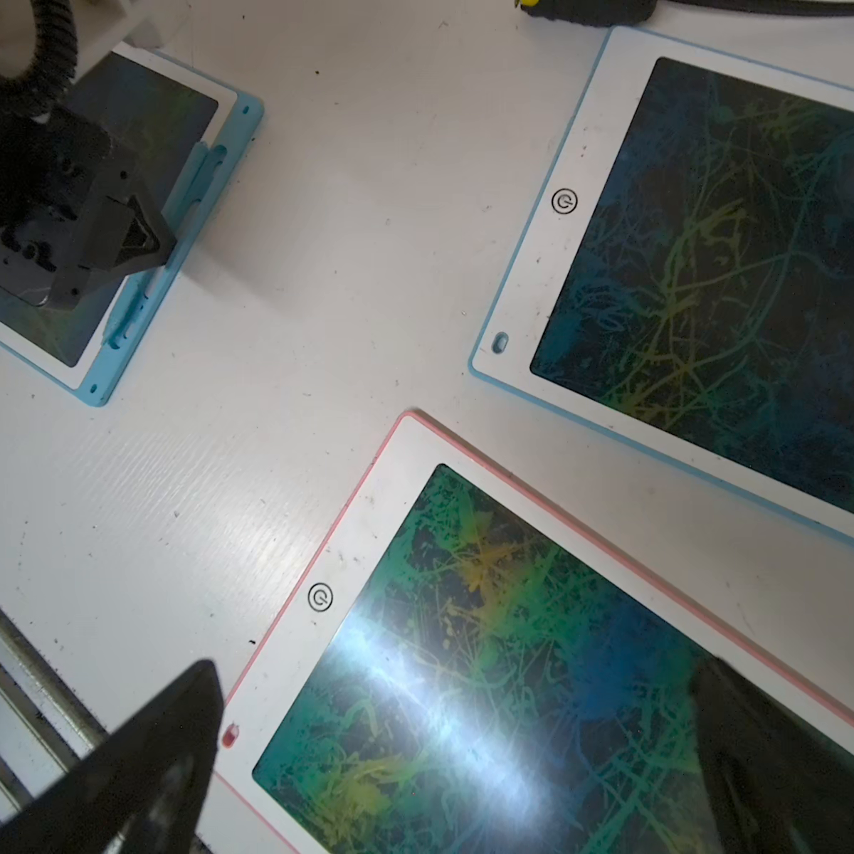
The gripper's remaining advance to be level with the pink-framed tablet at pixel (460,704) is 7.8 cm.
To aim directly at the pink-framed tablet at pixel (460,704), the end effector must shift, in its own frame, down.
